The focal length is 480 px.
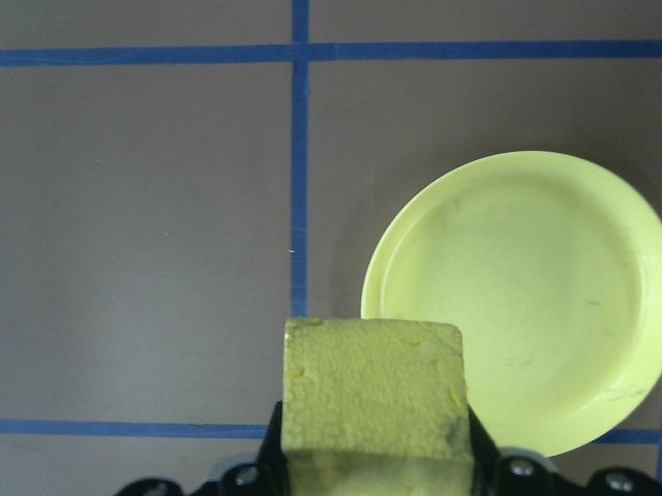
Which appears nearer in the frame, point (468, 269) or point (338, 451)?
point (338, 451)

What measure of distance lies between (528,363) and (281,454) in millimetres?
225

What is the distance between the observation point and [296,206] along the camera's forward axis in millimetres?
295

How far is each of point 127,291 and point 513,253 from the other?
243 mm

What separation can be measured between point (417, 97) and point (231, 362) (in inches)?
7.97

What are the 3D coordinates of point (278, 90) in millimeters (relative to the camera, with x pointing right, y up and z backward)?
(-34, 94, -286)

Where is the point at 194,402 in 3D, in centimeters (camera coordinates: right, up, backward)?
(-9.2, -10.2, -31.5)

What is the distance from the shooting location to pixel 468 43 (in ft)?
0.92

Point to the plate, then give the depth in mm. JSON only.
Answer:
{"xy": [517, 300], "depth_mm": 295}

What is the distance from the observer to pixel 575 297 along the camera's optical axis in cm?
29.3

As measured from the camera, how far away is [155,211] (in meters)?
0.30

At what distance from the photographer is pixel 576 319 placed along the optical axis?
0.968 feet

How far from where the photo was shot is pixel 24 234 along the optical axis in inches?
11.96

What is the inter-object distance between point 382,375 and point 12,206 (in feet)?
0.91

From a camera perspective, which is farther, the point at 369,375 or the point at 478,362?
the point at 478,362

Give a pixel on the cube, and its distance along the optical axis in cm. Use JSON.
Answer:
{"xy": [372, 388], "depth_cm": 13.6}

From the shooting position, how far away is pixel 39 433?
0.32m

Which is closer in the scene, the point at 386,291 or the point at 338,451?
the point at 338,451

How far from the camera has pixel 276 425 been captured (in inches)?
5.30
